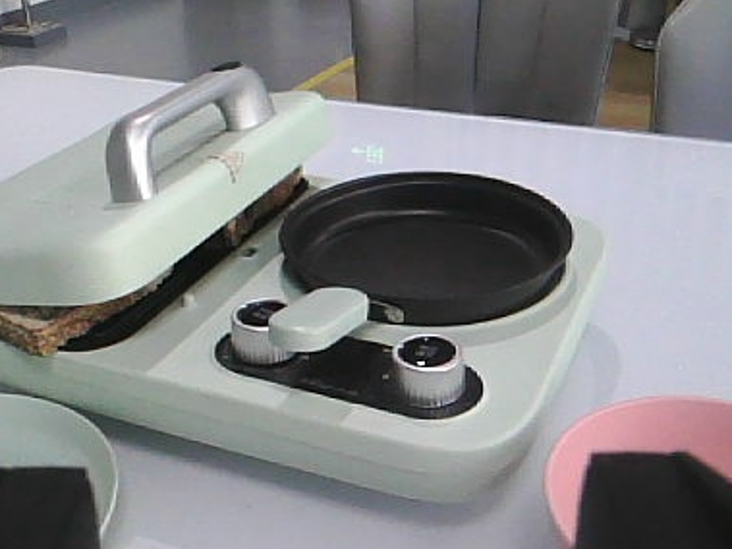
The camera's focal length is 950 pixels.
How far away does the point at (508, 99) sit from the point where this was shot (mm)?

1843

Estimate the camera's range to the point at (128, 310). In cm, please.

49.9

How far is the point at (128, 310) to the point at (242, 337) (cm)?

8.5

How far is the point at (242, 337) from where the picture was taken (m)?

0.448

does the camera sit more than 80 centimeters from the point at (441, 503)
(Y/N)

N

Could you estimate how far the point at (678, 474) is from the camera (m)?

0.100

